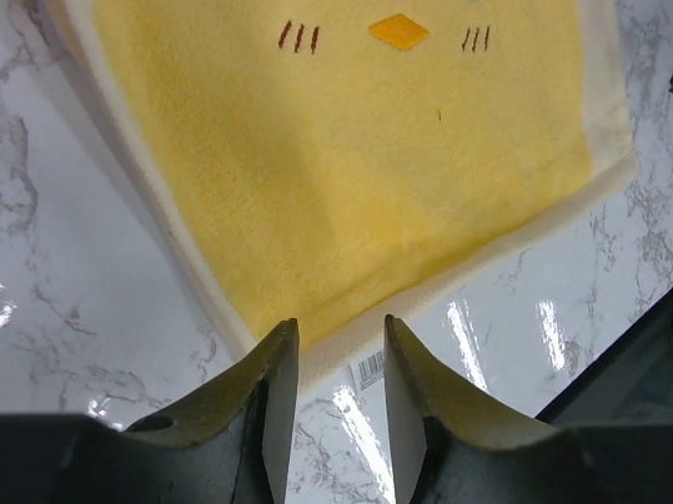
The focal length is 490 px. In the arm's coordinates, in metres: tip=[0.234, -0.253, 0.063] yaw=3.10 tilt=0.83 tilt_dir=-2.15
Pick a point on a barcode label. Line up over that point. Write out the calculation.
Barcode label: pixel (368, 371)
Where the gripper would land: (279, 297)
Offset right in the image ≈ 0.047 m
Offset up in the image ≈ -0.043 m
Image right, in the arm's axes = (cos(yaw), sin(yaw)) = (cos(3.10), sin(3.10)) = (-0.999, 0.042)
Image up, in the arm's axes = (-sin(yaw), cos(yaw)) = (-0.042, -0.999)
Move = offset right · image right + offset up · image up = 0.047 · (-0.999, 0.042) + (-0.043) · (-0.042, -0.999) = (-0.045, 0.045) m
New position = tip + move = (0.234, -0.253) + (-0.045, 0.045) = (0.189, -0.208) m
Distance to move = √((-0.045)² + 0.045²) = 0.064 m
Lined up to begin with (within 0.02 m)? 0.064 ≥ 0.02, so no
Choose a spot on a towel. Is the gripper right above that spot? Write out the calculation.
Towel: pixel (346, 136)
Where the gripper would land: (279, 297)
Offset right in the image ≈ 0.026 m
Offset up in the image ≈ 0.061 m
Image right, in the arm's axes = (cos(yaw), sin(yaw)) = (cos(3.10), sin(3.10)) = (-0.999, 0.042)
Image up, in the arm's axes = (-sin(yaw), cos(yaw)) = (-0.042, -0.999)
Move = offset right · image right + offset up · image up = 0.026 · (-0.999, 0.042) + 0.061 · (-0.042, -0.999) = (-0.029, -0.060) m
New position = tip + move = (0.234, -0.253) + (-0.029, -0.060) = (0.205, -0.313) m
Distance to move = √((-0.029)² + (-0.060)²) = 0.067 m
Lined up (within 0.02 m)? 0.067 ≥ 0.02, so no
